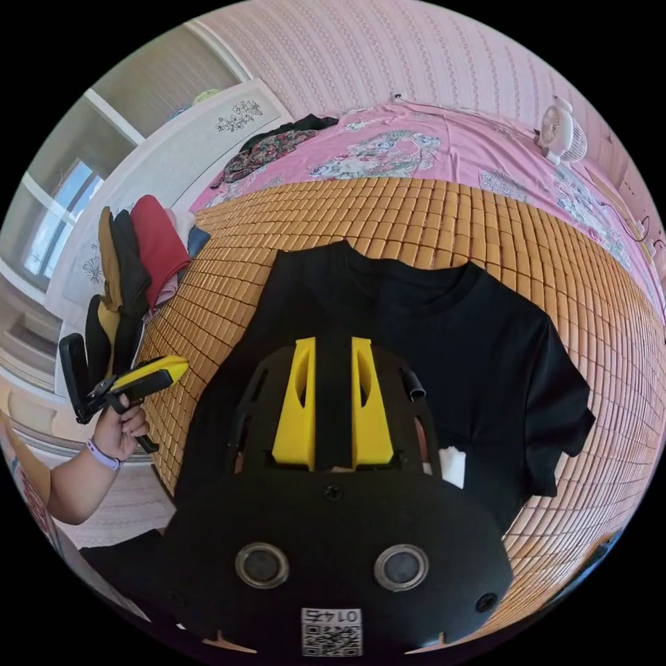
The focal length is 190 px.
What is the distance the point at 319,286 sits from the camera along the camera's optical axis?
10.28 inches

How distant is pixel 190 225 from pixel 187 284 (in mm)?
244

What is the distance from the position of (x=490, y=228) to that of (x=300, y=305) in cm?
30.7

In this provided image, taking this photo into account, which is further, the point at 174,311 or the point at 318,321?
the point at 174,311

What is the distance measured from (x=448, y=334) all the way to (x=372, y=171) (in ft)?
1.301

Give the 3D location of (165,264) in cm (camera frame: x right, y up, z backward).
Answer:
(-43.2, 19.0, -36.6)

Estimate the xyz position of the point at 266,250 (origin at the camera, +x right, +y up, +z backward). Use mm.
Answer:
(-131, 170, -337)

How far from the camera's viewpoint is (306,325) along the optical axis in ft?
0.816

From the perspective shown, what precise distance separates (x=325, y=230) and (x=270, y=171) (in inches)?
19.76

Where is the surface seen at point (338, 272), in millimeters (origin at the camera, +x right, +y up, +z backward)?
(5, 90, -258)

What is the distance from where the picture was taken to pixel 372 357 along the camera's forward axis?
0.098 meters

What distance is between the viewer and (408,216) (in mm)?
255

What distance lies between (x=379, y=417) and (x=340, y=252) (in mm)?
253

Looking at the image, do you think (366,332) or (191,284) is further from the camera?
(191,284)

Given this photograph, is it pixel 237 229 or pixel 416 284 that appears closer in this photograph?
pixel 416 284

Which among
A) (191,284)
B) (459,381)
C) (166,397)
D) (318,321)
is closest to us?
(459,381)

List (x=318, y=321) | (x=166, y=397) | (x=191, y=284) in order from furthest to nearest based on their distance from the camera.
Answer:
(x=191, y=284) > (x=166, y=397) > (x=318, y=321)

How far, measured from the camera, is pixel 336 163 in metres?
0.391

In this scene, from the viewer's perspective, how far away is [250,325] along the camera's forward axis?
0.284m

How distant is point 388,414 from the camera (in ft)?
0.233

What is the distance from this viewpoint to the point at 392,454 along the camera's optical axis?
0.058 metres

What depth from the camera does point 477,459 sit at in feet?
0.459

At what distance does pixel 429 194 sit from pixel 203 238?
0.574m
